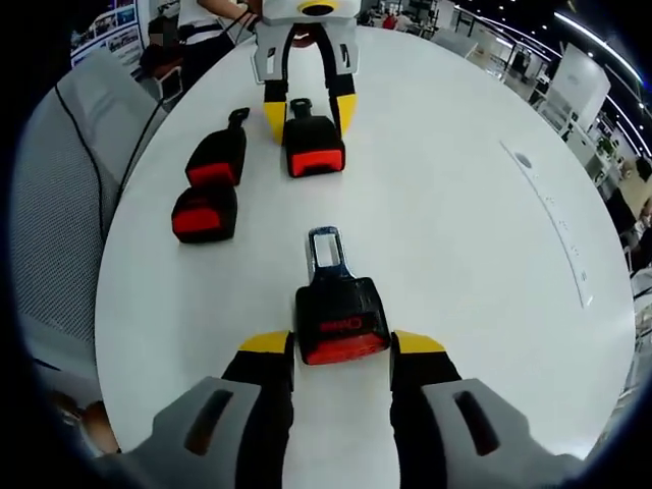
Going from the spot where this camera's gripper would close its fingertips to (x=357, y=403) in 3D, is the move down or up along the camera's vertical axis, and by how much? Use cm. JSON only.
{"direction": "down", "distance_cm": 4.0}

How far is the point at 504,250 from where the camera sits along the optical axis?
0.167 metres

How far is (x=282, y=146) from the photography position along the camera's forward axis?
0.215 metres

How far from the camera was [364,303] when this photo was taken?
0.401 ft

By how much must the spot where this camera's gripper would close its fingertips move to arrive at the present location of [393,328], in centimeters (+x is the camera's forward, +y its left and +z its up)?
(0.8, -3.6, 0.4)

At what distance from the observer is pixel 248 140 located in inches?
8.71

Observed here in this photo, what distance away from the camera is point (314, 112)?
252 millimetres

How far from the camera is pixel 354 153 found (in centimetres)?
21.2

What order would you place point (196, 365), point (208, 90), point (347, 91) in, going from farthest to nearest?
point (208, 90)
point (347, 91)
point (196, 365)

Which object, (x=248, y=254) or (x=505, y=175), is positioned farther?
(x=505, y=175)

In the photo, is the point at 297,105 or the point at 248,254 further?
the point at 297,105

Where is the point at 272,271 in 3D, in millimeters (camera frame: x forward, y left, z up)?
(149, 44, -20)

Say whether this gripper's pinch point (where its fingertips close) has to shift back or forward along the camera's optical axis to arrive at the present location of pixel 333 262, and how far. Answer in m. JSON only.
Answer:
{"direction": "forward", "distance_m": 0.022}

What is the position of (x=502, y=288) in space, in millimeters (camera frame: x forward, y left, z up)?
(147, -152, -41)

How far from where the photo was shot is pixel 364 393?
0.366 ft

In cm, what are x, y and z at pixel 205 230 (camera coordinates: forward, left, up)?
(14.0, 9.5, 0.9)

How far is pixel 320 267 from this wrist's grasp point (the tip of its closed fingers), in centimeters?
5.0

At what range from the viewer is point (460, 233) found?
17.2 centimetres

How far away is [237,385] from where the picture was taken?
2.19 inches

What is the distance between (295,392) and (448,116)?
0.418 metres

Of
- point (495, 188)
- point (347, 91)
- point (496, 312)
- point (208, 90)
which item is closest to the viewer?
point (496, 312)

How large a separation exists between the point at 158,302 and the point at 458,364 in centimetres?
23.8

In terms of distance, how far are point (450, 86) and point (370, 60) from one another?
0.691 ft

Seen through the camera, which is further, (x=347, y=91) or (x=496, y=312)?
(x=347, y=91)

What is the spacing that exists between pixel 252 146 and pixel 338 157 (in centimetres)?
11.0

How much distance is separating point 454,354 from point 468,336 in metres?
0.018

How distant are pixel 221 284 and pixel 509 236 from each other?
275 millimetres
